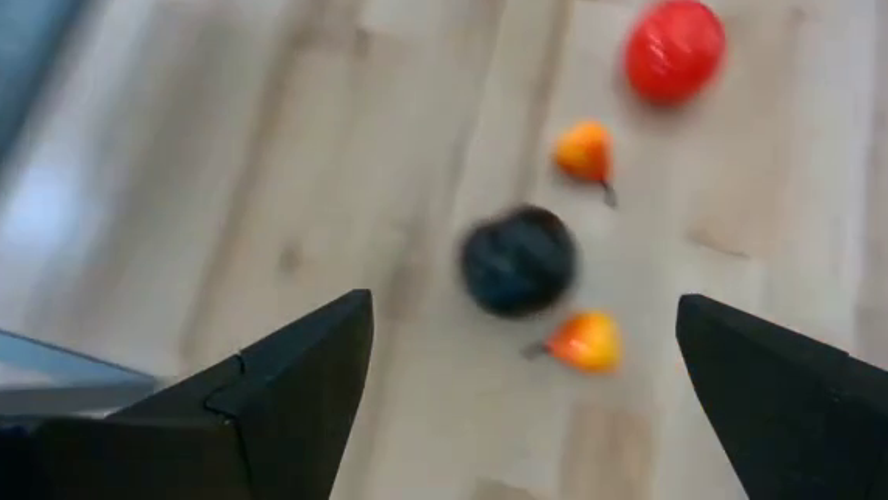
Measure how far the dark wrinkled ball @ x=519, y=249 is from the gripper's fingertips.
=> 4.4 inches.
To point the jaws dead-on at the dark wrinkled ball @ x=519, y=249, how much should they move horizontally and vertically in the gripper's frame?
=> 0.2 inches right / 1.2 inches down.
